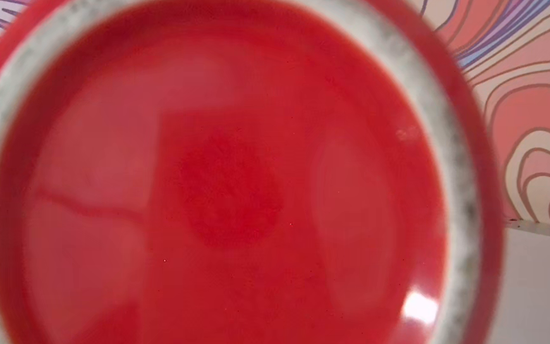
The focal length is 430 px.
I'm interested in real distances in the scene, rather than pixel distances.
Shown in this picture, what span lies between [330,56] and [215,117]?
0.016 m

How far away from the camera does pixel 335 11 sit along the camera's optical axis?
5.6cm

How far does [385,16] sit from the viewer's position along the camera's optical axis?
57 mm

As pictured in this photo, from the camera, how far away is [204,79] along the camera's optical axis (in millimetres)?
57

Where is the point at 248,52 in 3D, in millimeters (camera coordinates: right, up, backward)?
(-4, 14, -57)

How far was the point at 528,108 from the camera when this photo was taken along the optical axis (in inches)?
21.48

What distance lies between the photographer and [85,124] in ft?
0.178

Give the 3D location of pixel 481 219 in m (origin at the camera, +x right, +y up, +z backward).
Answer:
(0.026, -0.006, -0.059)

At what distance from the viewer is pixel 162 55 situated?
0.181ft

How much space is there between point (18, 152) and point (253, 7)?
3.5 centimetres

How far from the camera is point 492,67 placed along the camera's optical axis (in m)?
0.554

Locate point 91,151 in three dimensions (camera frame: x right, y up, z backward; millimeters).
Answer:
(-25, 3, -55)

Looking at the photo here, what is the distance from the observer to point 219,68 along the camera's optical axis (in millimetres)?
57

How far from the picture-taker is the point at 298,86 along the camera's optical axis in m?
0.058
